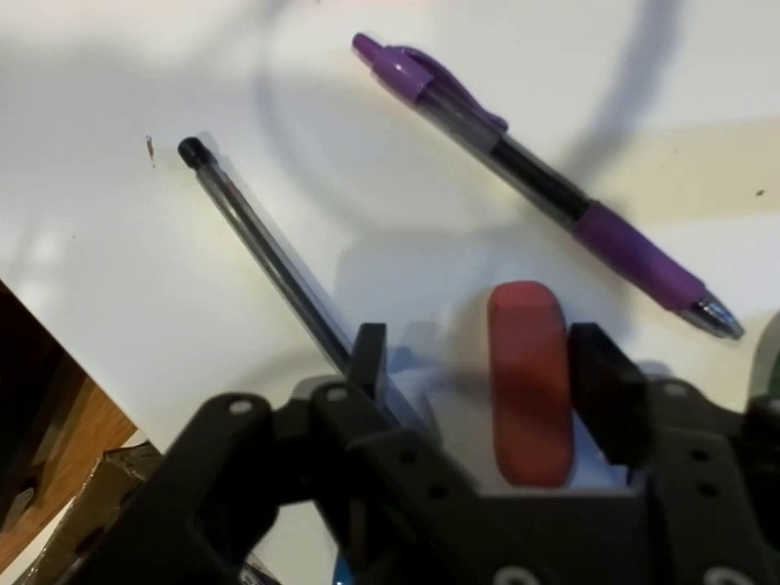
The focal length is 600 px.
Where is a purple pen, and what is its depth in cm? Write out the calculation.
Location: (409, 71)
Edges: (362, 34), (738, 338)
Size in pixels = sqrt((738 - 362)^2 + (338 - 34)^2) = 484 px
Physical size: about 14.3 cm
Distance from the camera = focal length * physical size / size in pixels = 600 * 14.3 / 484 = 17.7 cm
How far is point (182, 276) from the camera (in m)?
0.19
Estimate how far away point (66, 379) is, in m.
0.88
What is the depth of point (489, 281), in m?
0.18
